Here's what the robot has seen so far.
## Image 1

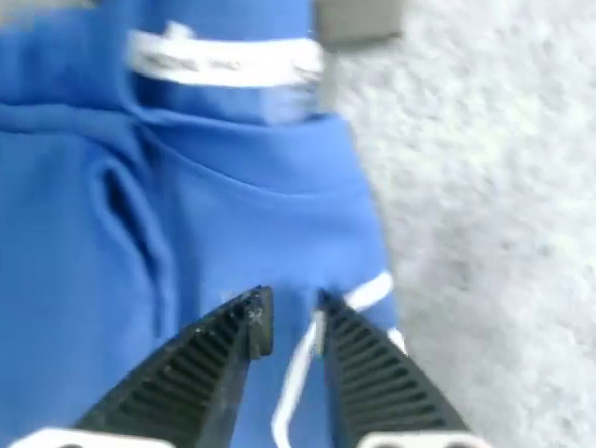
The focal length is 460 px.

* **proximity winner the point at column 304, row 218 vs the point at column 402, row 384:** the point at column 402, row 384
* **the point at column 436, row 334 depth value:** 169 mm
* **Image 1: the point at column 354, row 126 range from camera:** 158 mm
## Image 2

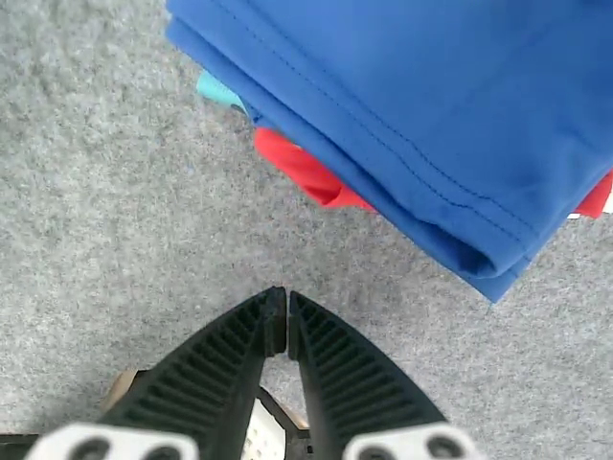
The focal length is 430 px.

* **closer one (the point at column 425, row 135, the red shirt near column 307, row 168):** the point at column 425, row 135
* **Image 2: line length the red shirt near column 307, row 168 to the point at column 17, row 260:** 173 mm
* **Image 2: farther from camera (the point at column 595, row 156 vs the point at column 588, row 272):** the point at column 588, row 272
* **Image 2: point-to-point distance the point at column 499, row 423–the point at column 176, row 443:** 268 mm
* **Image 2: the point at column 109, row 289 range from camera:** 244 mm
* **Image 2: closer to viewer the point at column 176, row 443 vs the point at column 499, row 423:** the point at column 176, row 443
